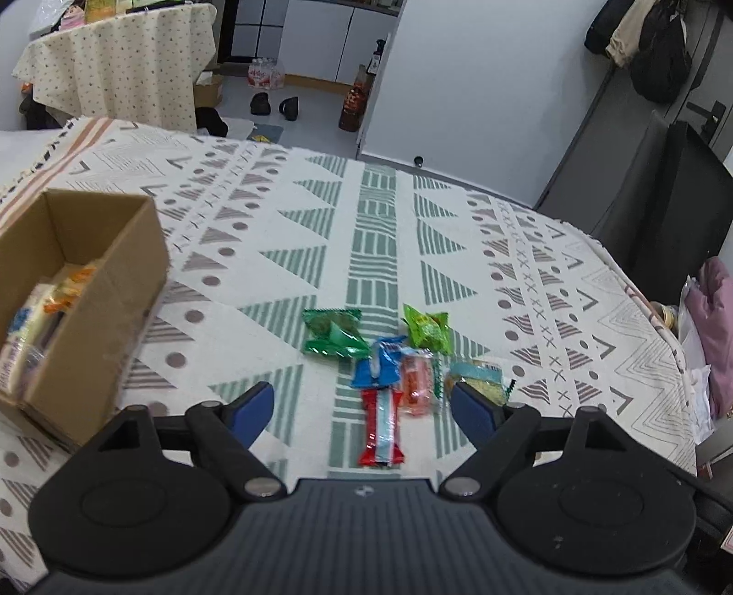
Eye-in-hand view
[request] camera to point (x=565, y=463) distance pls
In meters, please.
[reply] 0.060 m
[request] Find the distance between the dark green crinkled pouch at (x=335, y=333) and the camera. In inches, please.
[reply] 10.9 in
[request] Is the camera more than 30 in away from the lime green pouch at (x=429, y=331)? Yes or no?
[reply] no
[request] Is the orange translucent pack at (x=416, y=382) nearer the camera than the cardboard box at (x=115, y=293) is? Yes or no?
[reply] no
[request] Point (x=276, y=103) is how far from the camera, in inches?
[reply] 73.4 in
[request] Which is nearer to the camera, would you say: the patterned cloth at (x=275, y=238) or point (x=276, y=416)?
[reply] point (x=276, y=416)
